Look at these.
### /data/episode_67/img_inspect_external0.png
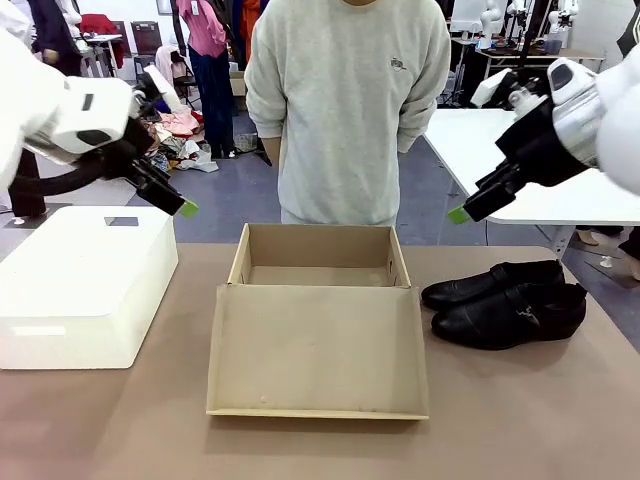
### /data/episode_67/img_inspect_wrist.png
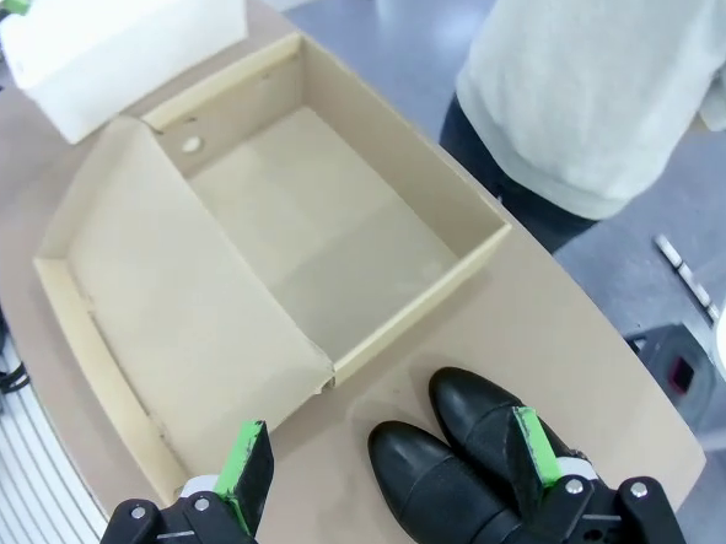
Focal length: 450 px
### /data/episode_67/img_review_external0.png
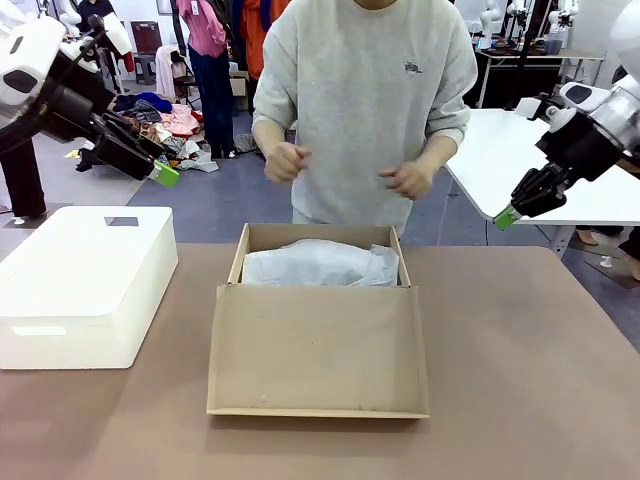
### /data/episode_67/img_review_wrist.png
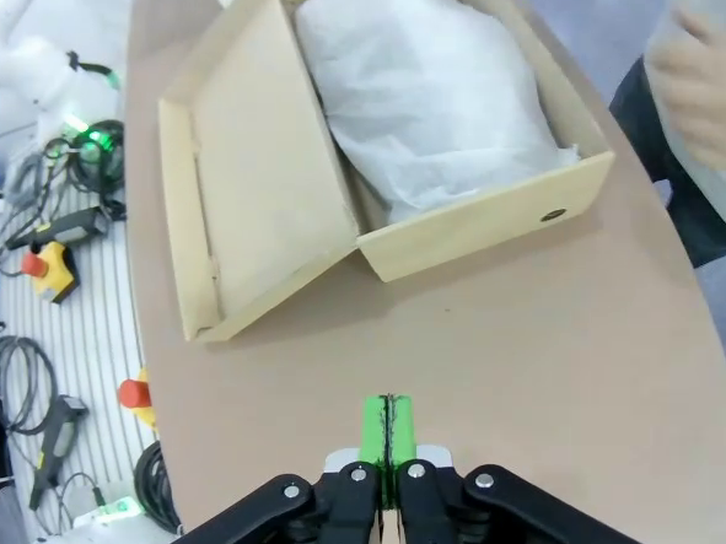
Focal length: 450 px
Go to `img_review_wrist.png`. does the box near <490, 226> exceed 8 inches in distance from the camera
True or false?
True.

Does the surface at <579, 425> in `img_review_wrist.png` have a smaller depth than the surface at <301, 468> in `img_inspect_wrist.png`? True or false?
True.

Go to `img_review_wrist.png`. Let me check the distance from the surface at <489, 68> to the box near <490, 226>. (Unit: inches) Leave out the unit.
5.0

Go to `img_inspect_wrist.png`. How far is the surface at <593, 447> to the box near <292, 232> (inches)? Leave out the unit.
15.8

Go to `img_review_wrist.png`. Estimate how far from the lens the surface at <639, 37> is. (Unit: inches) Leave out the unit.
51.1

